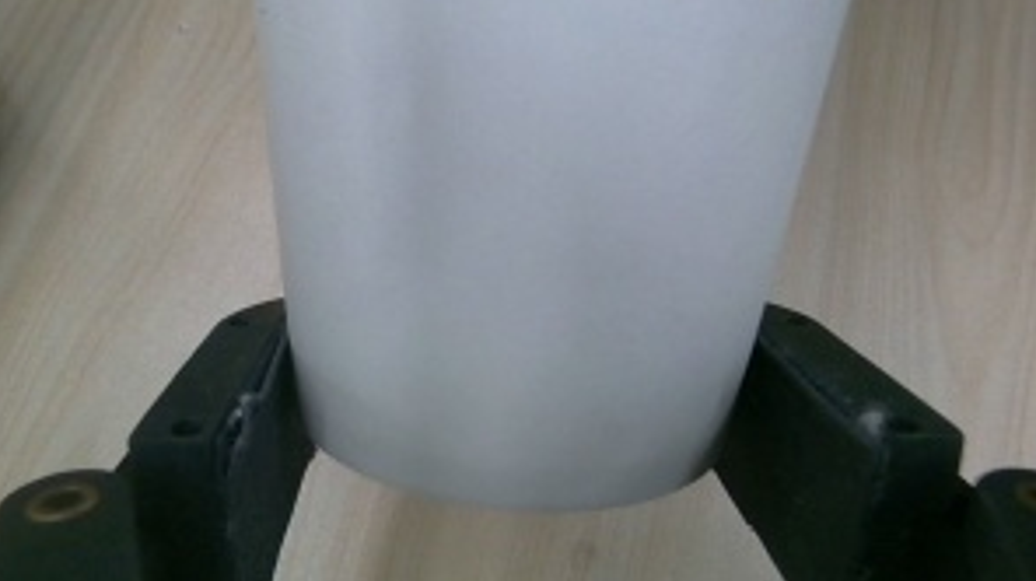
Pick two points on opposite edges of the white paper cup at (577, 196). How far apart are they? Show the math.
Real size ~ 4.6 cm
Endpoints: (278, 196), (792, 196)
Size in the image = 792 - 278 = 514 px
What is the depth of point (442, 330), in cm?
6.6
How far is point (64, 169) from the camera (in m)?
0.182
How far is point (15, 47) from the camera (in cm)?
19.2
